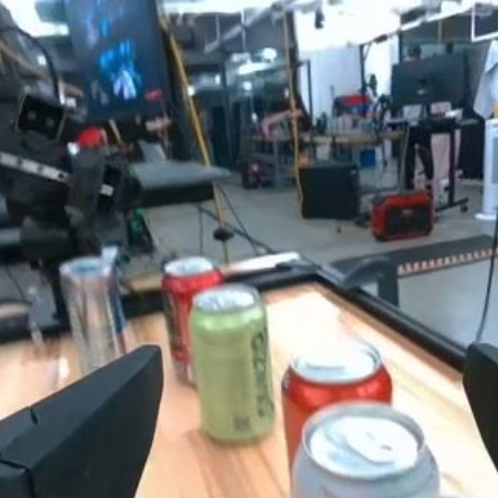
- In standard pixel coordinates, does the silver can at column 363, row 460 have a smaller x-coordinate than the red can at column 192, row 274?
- no
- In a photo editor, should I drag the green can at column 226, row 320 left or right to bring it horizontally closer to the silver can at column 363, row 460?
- right
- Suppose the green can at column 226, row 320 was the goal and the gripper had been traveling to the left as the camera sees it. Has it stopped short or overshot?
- stopped short
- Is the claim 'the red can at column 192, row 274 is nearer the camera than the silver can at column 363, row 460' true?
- no
